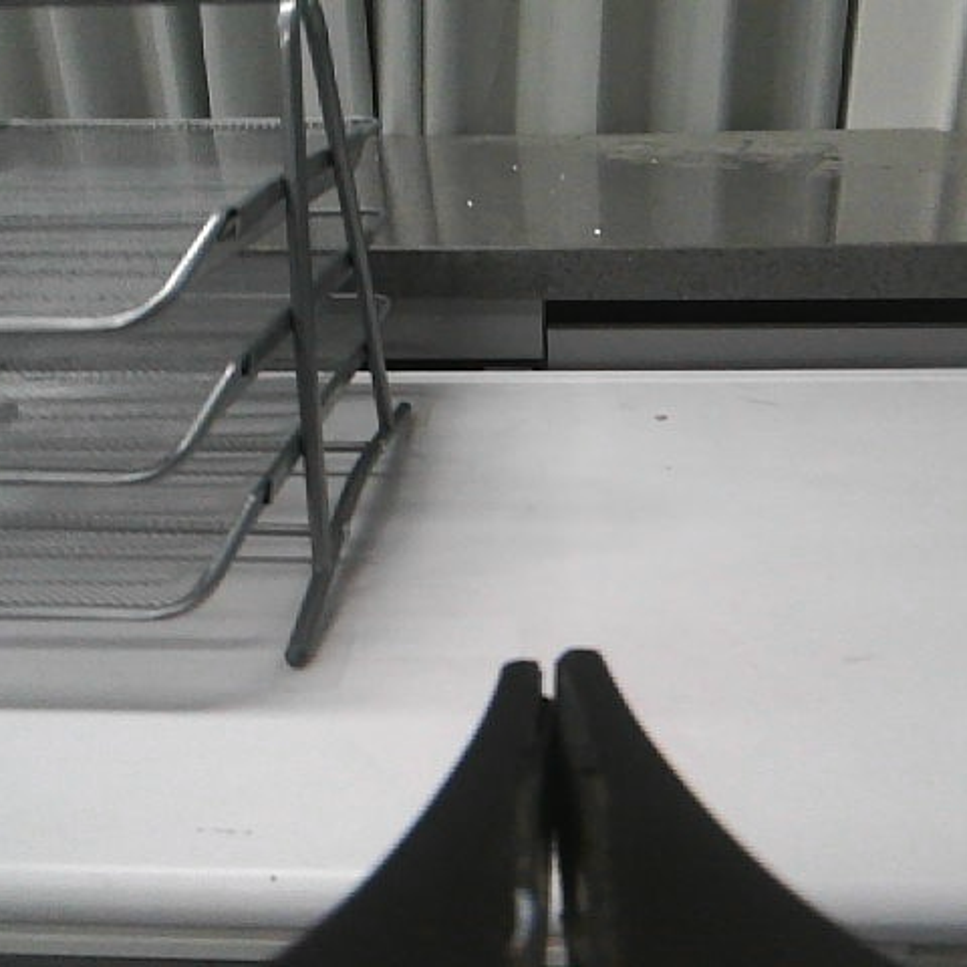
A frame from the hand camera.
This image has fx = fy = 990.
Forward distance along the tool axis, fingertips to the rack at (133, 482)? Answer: 25.0 centimeters
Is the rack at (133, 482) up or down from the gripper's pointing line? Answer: down
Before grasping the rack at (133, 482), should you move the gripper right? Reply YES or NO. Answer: NO
